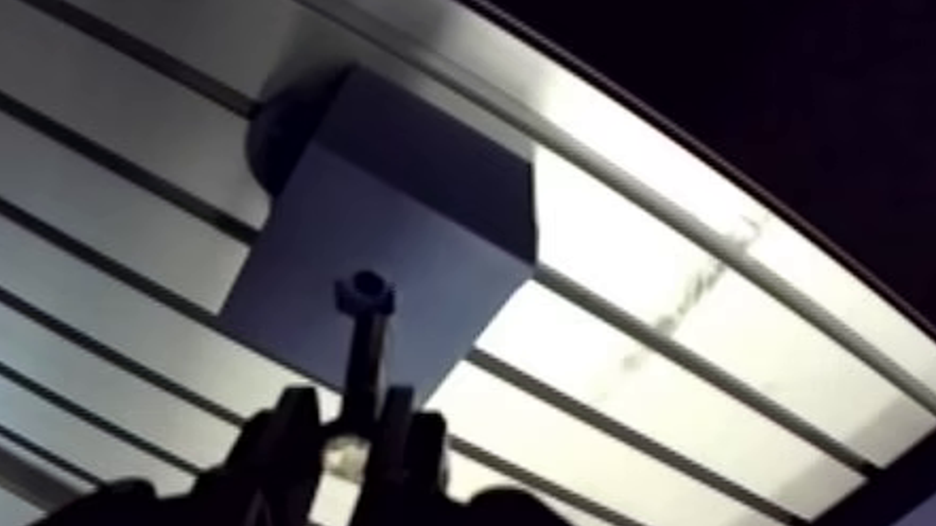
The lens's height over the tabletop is 27.1 centimeters.
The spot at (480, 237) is 6.9 centimeters above the tabletop.
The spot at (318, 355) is 7.2 centimeters above the tabletop.
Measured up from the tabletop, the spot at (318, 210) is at 7.0 centimeters.
